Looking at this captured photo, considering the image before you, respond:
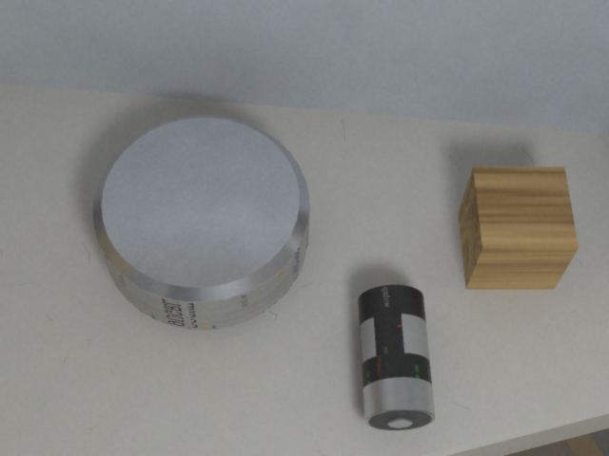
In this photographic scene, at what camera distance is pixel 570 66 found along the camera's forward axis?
39.3 cm

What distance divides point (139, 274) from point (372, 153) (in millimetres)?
126

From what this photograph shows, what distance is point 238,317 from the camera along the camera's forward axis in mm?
372

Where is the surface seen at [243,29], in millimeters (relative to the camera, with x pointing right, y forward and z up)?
(-25, 391, 82)

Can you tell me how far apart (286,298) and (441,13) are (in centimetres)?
12.9

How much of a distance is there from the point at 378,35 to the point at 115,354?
0.166 m

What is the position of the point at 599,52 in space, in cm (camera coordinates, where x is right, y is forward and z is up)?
(12.0, 38.4, 7.1)

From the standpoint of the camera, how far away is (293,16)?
38.1cm

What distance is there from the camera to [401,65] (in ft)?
1.318

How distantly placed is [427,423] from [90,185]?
176 millimetres

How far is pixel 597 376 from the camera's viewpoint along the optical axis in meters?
0.375

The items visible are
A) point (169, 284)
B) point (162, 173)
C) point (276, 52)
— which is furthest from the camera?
point (276, 52)

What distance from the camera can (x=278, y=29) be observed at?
389 millimetres

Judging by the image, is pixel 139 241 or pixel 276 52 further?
pixel 276 52

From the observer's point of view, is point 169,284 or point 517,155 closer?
point 169,284

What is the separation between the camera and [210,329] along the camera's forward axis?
0.376 m

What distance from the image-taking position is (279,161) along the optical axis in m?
0.379

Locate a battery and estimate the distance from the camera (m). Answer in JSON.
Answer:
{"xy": [395, 358], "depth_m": 0.349}
